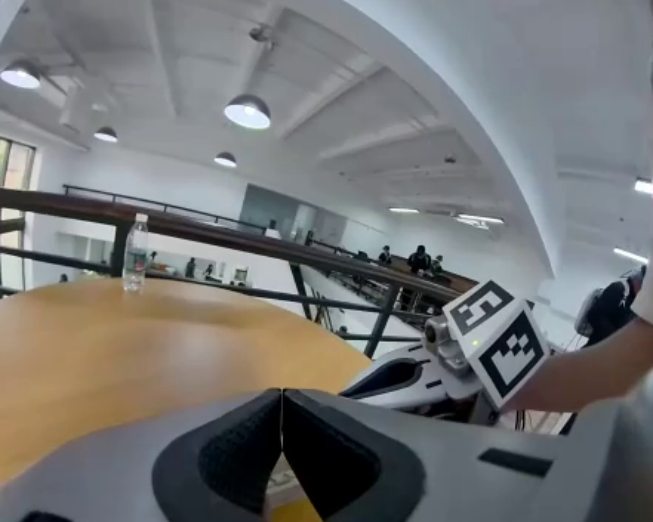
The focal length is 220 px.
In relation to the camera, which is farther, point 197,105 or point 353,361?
point 197,105

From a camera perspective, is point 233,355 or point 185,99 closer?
point 233,355

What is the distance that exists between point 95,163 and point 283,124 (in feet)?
15.765

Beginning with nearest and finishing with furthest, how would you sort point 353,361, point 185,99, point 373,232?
point 353,361 < point 185,99 < point 373,232

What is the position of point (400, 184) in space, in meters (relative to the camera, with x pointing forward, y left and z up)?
(6.120, -2.074, 2.121)

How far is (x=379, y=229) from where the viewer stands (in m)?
7.180

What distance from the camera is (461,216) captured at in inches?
226.67

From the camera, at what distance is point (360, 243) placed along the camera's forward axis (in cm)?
706.2

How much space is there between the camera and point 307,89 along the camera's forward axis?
3533 mm

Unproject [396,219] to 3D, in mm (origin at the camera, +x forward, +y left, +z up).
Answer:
(7303, -2266, 1345)

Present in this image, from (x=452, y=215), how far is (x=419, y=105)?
351.7 centimetres

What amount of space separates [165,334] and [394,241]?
737.1 centimetres

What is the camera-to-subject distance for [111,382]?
20.6 cm

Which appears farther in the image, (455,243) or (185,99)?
(455,243)

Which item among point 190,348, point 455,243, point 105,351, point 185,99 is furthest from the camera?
point 455,243

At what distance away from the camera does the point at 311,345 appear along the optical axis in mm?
579

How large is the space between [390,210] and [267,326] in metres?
7.145

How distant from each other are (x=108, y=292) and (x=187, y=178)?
18.245 feet

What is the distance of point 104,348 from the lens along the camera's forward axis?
25.3cm

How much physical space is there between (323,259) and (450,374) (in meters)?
0.808

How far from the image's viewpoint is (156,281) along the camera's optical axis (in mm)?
595

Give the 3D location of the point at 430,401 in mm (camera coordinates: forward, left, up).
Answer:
(159, -88, -111)

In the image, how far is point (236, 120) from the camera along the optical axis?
2176 mm
